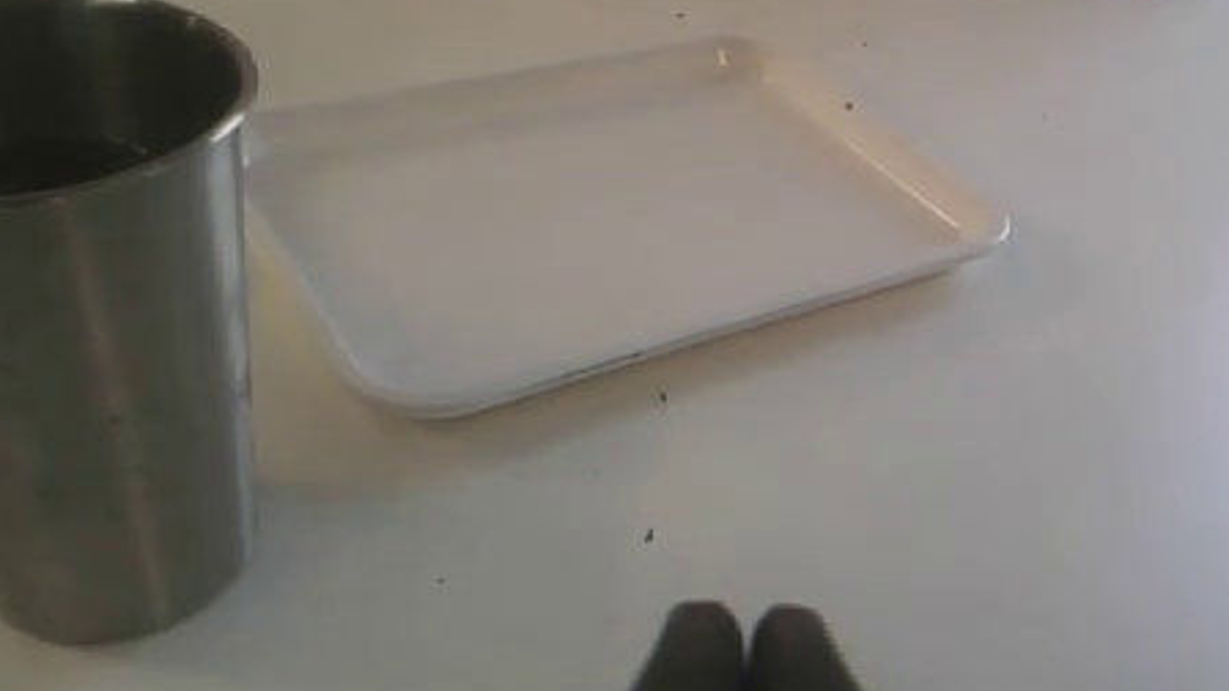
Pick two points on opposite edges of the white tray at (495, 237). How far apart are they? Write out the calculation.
True span ≈ 23.3 cm
Opposite edges: (294, 275), (933, 170)
Span in pixels = √((933 − 294)² + (275 − 170)²) = 648 px
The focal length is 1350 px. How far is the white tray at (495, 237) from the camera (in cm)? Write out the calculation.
Distance = focal length × true span / span in pixels = 1350 × 23.3 / 648 = 48.5 cm
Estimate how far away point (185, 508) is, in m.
0.29
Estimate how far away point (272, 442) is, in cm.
36.6
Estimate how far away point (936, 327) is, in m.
0.44
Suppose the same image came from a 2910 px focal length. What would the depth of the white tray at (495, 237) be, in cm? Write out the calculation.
Distance = focal length × true span / span in pixels = 2910 × 23.3 / 648 = 104.6 cm
